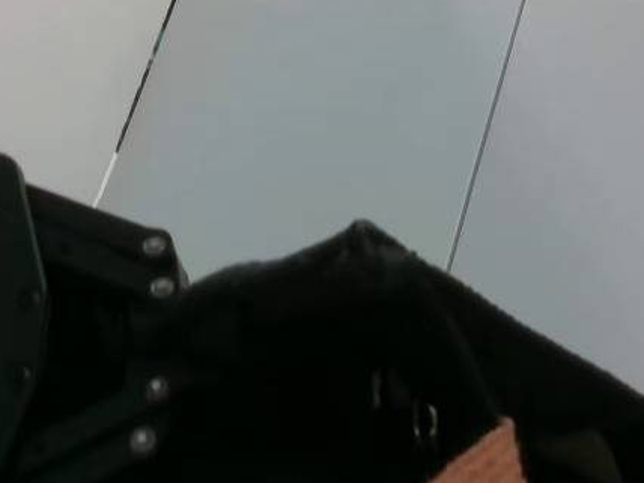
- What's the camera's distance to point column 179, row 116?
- About 79.8 cm.
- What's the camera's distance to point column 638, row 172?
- About 55.0 cm.
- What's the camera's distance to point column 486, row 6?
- About 66.1 cm.
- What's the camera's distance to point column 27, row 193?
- About 16.8 cm.
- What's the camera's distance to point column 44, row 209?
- About 16.7 cm.
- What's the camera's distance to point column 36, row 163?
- About 77.6 cm.
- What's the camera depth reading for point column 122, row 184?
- 80.6 cm from the camera.
